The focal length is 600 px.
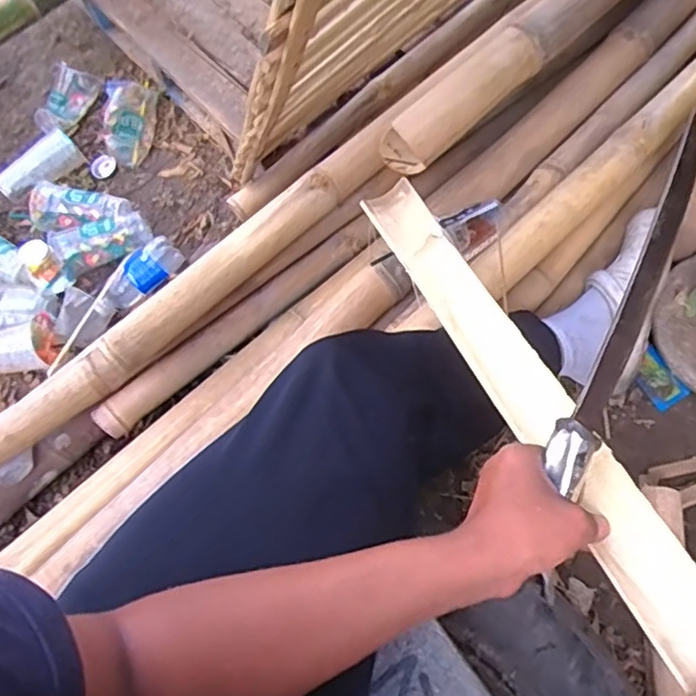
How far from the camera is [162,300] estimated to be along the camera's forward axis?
0.77m

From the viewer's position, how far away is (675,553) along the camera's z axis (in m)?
0.45

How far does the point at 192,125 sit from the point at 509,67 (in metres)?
0.65

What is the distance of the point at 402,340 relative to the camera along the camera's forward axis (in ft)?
2.19

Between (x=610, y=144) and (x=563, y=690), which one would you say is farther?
(x=610, y=144)

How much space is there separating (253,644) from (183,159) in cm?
94.8

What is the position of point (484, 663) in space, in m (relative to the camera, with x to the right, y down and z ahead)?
(0.138, 0.315, 0.636)

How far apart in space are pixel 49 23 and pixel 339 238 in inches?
33.33

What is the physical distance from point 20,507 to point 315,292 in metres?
0.50

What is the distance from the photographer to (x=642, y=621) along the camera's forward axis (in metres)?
0.44

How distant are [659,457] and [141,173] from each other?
99.4 centimetres

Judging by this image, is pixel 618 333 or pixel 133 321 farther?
pixel 133 321

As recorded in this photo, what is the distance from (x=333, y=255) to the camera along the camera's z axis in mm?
906

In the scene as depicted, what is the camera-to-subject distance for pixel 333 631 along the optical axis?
39.9 centimetres

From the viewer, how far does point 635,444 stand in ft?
2.87

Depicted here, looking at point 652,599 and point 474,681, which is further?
point 474,681

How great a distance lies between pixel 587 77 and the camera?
90.3cm

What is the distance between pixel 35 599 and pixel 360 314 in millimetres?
541

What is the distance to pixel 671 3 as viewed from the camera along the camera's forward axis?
3.063ft

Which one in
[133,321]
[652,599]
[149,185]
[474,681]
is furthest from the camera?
[149,185]

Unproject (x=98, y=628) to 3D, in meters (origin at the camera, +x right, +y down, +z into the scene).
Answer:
(-0.152, 0.169, 0.389)

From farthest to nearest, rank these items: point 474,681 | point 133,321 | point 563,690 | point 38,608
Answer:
point 133,321
point 563,690
point 474,681
point 38,608

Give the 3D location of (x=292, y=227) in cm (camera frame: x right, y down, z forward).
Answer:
(-7.5, -16.8, 81.3)
